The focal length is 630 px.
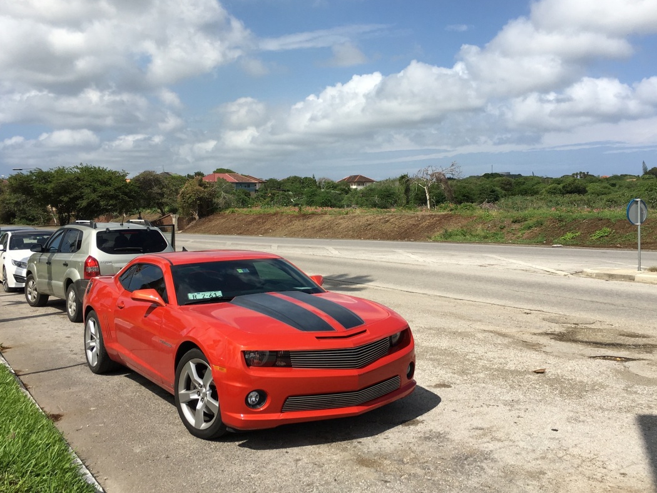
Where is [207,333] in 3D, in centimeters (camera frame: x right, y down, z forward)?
(-93, 67, 488)

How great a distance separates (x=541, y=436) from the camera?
4.87 metres

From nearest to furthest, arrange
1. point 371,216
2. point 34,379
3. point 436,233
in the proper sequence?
point 34,379 → point 436,233 → point 371,216

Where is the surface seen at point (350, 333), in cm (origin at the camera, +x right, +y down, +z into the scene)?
(17, 67, 488)

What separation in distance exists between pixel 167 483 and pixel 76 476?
565mm

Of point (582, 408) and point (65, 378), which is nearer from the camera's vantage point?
point (582, 408)

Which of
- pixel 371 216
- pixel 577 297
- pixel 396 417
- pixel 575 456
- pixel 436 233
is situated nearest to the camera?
pixel 575 456

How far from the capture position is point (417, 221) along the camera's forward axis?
38.1 m

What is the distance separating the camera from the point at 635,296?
1227cm

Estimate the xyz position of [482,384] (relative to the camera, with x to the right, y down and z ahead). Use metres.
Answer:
(1.56, 1.39, 6.32)

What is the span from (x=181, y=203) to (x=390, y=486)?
56.9 meters

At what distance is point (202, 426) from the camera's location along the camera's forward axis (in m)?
4.96

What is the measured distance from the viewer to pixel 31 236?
15.6m

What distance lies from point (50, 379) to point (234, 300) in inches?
111

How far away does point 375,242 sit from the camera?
32.4 meters

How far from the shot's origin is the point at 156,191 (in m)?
76.6

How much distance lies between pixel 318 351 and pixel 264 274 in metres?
1.80

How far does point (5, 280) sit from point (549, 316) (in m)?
12.3

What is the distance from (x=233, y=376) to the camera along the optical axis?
4.58 m

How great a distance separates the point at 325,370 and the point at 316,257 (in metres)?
19.5

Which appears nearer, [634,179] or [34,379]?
[34,379]

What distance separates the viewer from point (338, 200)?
7009 centimetres

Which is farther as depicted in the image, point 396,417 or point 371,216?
point 371,216
